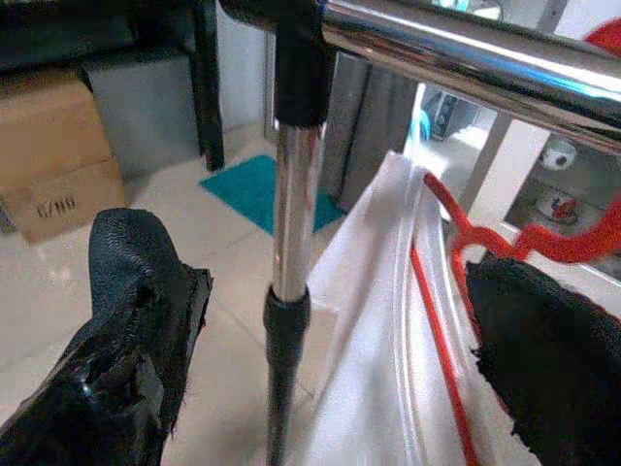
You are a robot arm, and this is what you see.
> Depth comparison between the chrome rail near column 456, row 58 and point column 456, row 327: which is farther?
point column 456, row 327
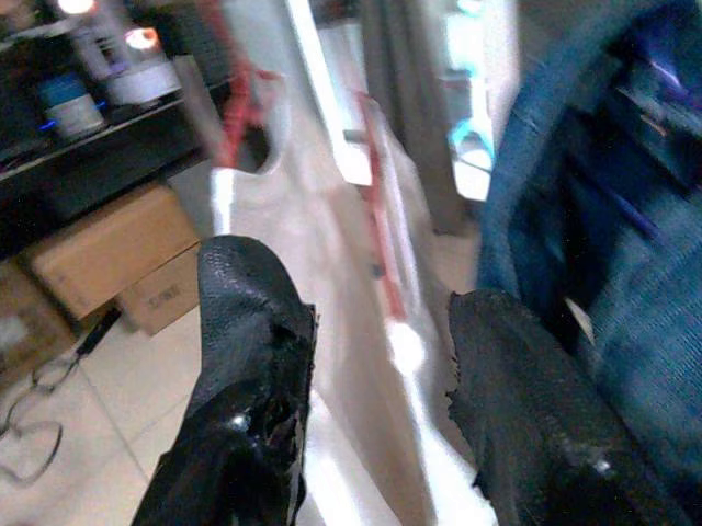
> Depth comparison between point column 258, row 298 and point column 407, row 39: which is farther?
point column 407, row 39
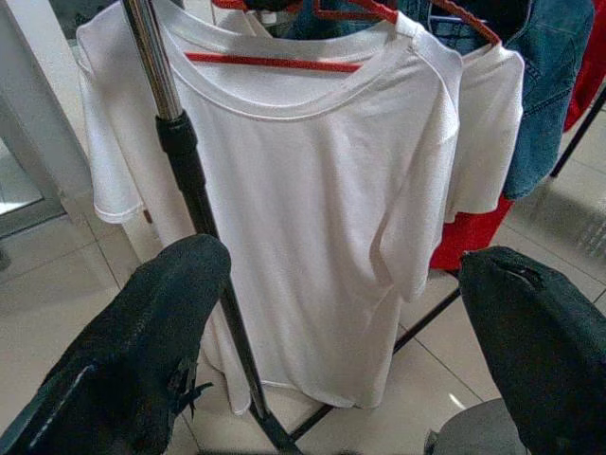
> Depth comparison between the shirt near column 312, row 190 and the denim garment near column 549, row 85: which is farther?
the denim garment
